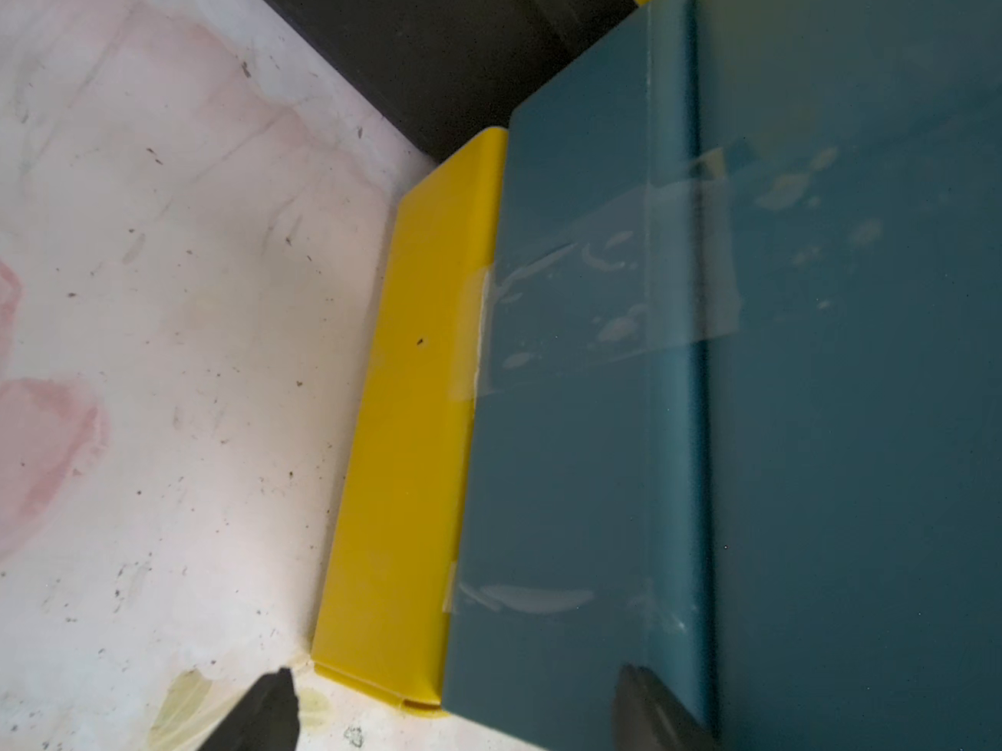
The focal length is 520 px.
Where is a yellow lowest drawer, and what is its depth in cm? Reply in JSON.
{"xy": [397, 531], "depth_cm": 17.6}
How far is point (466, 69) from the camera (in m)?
0.23
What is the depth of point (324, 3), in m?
0.23
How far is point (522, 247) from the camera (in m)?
0.18
